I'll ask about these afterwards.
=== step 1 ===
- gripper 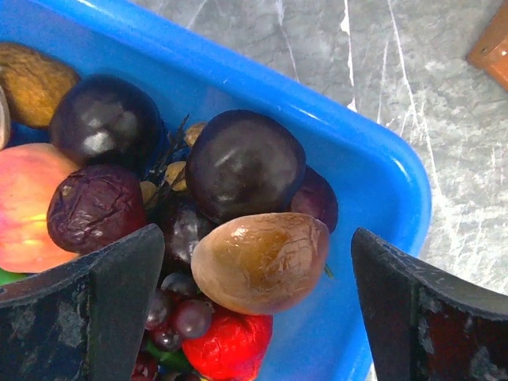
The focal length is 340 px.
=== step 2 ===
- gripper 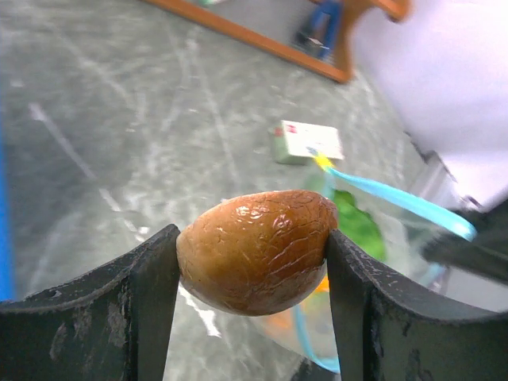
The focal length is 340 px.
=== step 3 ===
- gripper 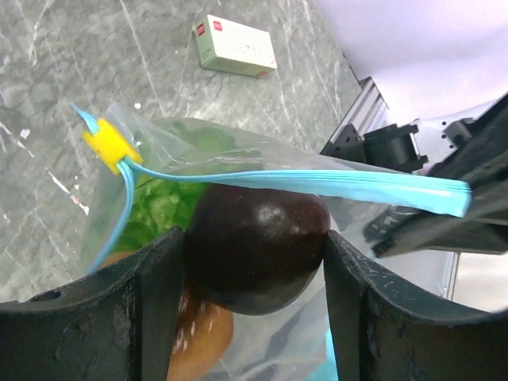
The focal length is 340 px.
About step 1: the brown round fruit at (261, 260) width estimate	6.9 cm
